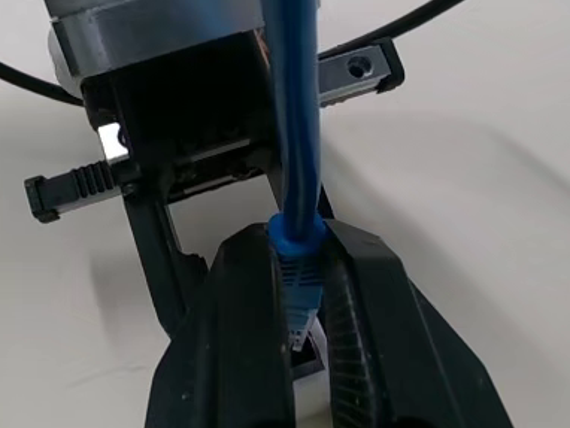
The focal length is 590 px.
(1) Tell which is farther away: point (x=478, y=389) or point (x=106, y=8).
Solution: Point (x=106, y=8)
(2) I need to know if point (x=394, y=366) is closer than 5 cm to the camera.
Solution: No
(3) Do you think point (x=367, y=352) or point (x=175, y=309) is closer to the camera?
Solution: Point (x=367, y=352)
